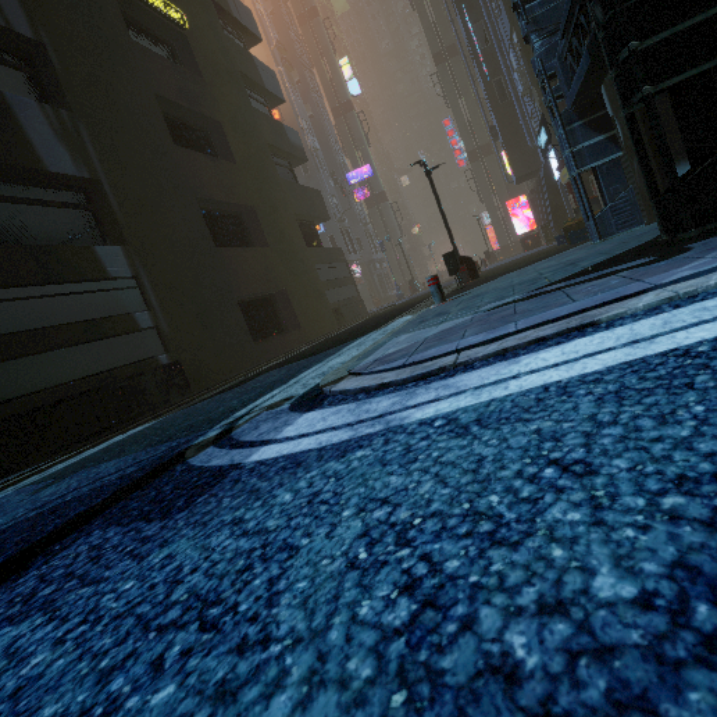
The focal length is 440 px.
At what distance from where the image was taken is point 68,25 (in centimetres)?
1021

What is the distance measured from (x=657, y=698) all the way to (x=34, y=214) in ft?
36.1

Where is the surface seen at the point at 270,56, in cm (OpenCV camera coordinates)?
(-628, -2186, 3112)

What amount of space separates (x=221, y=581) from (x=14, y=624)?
0.80 metres

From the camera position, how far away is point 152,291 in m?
10.2

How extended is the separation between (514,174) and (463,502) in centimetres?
2552

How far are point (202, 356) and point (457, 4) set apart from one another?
2331cm

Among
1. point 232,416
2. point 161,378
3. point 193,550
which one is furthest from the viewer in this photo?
point 161,378

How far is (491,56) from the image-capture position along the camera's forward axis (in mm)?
21916

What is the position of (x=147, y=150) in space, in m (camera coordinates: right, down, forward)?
(-5.30, -5.32, 11.38)

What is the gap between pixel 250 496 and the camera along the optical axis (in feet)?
5.99

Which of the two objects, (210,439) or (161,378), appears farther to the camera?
(161,378)

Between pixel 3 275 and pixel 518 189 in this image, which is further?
pixel 518 189

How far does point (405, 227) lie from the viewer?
62.0 m

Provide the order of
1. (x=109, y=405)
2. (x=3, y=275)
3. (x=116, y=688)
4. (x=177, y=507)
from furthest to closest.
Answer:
(x=109, y=405) → (x=3, y=275) → (x=177, y=507) → (x=116, y=688)

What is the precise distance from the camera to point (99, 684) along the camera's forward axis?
1.03 metres

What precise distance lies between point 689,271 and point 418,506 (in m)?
2.38

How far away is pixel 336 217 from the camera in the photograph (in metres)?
32.4

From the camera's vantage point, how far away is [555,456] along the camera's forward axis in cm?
115

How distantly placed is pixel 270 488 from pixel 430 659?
3.95 ft

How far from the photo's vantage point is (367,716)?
0.67 meters

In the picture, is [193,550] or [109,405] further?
[109,405]

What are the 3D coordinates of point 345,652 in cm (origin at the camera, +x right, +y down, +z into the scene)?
(-2, 50, 81)
